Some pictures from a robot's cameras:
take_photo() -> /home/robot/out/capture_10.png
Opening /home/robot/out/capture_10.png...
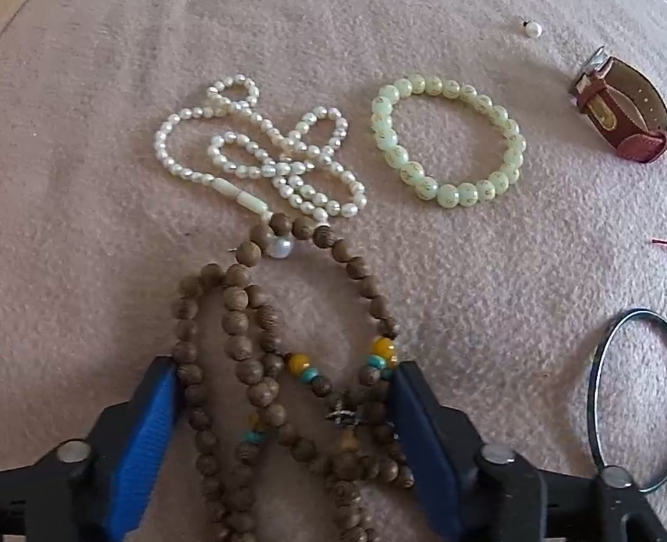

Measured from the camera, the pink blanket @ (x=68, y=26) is 0.154 meters away.
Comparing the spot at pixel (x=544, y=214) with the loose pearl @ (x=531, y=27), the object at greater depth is the loose pearl @ (x=531, y=27).
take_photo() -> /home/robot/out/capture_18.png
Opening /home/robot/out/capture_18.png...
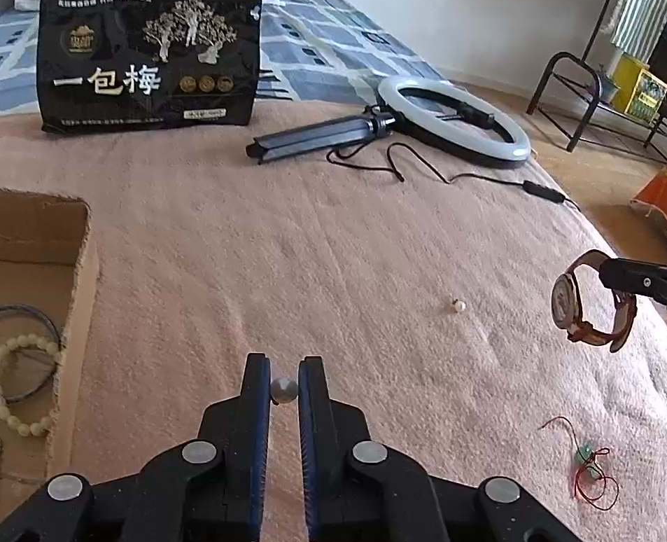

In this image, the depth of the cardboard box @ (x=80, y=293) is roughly 0.205 meters.
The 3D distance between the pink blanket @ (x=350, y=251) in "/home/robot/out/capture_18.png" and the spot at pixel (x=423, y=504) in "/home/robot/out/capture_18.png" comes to 0.304 meters.
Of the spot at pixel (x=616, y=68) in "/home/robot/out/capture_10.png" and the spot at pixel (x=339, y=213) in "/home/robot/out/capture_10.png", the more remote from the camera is the spot at pixel (x=616, y=68) in "/home/robot/out/capture_10.png".
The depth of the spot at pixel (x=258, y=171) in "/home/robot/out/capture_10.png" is 0.132 meters.
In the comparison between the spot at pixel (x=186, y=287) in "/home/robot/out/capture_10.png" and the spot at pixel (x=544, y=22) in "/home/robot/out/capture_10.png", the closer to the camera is the spot at pixel (x=186, y=287) in "/home/robot/out/capture_10.png".
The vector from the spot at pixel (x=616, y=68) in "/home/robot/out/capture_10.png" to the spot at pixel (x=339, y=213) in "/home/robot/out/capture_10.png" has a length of 0.176 meters.
